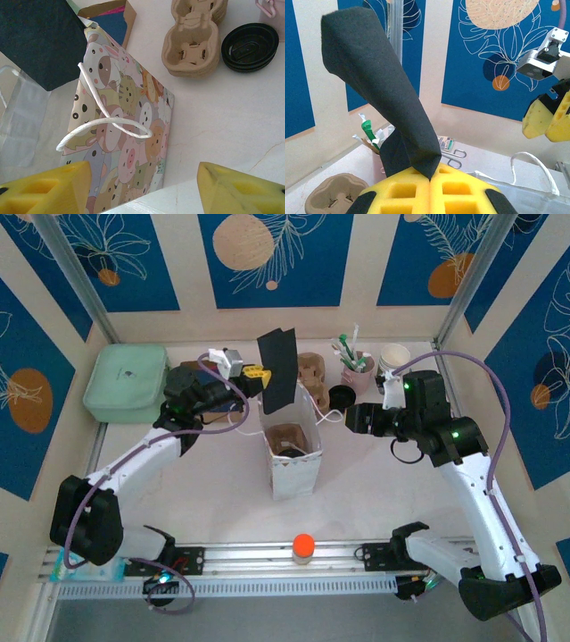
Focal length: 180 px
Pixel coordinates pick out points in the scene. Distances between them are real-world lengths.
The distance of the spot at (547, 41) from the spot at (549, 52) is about 0.7 in.
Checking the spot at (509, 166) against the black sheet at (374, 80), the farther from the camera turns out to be the spot at (509, 166).
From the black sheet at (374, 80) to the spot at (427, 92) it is 29.4 in.
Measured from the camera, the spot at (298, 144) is 19.2 in away.
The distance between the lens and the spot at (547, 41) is 9.3 in.
